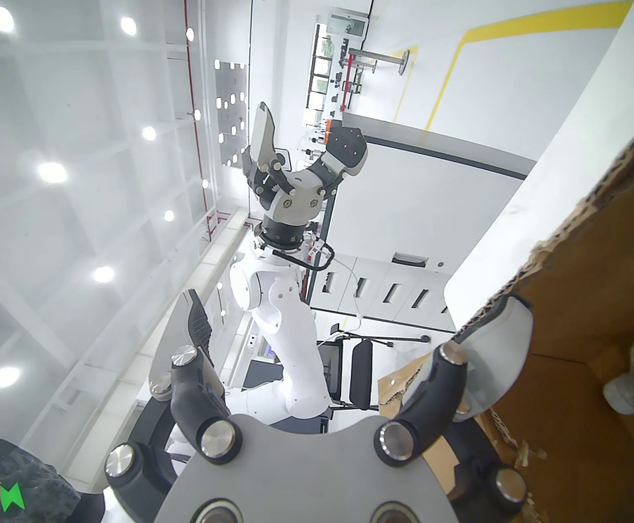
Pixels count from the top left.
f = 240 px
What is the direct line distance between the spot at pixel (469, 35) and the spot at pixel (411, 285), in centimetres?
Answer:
202.6 cm
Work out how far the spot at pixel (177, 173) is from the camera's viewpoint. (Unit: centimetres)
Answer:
443.9 cm
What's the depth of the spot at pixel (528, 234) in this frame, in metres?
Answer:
0.349 m
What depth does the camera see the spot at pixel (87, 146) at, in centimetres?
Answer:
298.4 cm
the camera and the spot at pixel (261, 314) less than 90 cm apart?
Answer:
yes
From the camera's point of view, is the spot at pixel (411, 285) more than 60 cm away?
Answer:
yes
